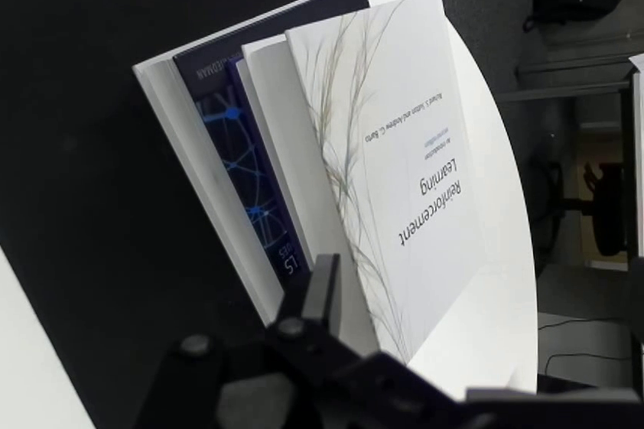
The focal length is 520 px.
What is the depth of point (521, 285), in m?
0.932
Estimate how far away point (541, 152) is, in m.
3.258
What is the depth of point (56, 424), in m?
0.298
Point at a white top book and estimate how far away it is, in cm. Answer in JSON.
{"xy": [372, 55], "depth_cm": 33.1}
